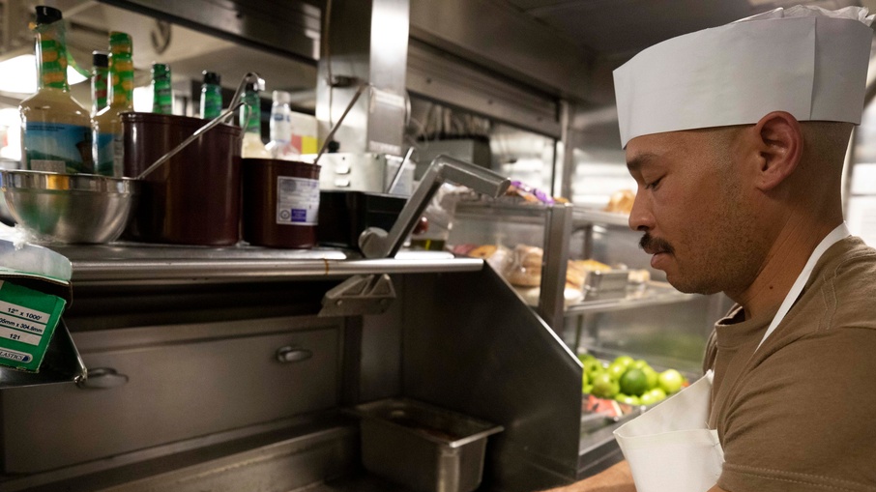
Report the depth value at the food storage bin at x=423, y=447.
Answer:
4.7 ft
From where the camera sits, does the white paper chef hat at x=749, y=72 lie nearer than the spot at x=781, y=465? Yes or no?
Answer:
no
camera to the spot at x=177, y=350 distance pls
Answer:
4.2 ft
